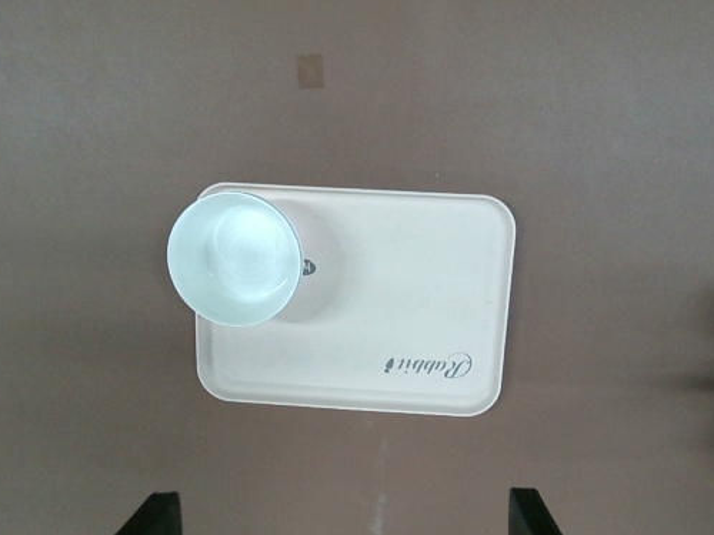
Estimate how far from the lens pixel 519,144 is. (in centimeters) 51
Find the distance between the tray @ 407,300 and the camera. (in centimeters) 54
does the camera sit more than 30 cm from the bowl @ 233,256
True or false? true
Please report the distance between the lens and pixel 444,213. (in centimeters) 52
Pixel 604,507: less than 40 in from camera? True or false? true
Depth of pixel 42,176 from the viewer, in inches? 22
